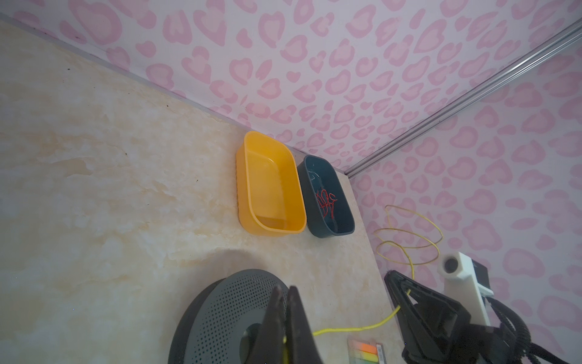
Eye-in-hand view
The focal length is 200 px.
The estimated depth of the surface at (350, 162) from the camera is 35.6 inches.
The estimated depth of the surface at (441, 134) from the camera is 28.7 inches.
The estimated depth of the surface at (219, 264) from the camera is 14.8 inches.
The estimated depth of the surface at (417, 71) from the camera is 22.9 inches.
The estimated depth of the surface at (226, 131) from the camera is 21.3 inches.
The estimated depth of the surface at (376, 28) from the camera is 18.5 inches.
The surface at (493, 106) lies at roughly 25.1 inches from the camera.
